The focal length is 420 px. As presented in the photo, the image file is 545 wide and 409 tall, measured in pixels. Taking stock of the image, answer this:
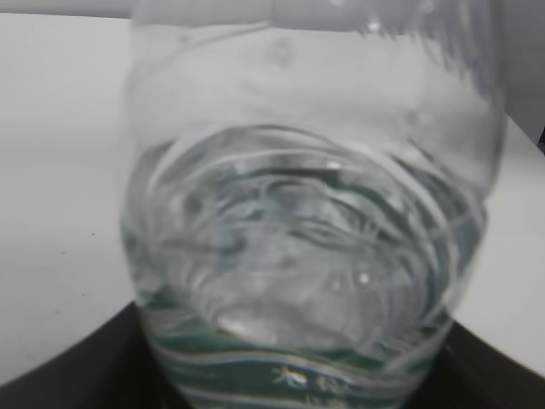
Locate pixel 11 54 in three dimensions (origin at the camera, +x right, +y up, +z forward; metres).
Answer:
(-0.189, 0.098, 0.301)

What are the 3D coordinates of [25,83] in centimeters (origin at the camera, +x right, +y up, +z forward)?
(-16.3, 7.1, 27.6)

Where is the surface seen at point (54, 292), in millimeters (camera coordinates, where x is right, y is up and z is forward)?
(-82, -37, 156)

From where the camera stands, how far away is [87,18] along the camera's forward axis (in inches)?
13.72

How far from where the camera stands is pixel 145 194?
0.737 feet

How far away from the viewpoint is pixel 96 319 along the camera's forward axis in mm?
150

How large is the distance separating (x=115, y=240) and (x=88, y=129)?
0.10 meters

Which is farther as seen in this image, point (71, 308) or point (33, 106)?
point (33, 106)

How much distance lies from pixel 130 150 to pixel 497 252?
0.682 ft

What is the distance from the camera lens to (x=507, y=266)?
0.20 meters

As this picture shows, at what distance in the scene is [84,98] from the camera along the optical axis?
271 mm

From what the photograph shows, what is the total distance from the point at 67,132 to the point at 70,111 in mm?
24

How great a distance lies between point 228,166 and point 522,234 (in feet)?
0.54

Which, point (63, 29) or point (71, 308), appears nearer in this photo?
point (71, 308)

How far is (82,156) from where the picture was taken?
0.23 m

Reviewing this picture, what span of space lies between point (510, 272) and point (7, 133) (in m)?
0.27

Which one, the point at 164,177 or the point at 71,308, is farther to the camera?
the point at 164,177

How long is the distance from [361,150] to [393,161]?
0.073 feet

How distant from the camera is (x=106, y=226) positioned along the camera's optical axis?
0.19 meters

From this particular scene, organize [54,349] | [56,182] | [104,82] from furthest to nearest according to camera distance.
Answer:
[104,82], [56,182], [54,349]

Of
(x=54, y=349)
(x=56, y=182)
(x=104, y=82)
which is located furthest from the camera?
(x=104, y=82)

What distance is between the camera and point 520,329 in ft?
0.56

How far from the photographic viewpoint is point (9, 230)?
178 mm
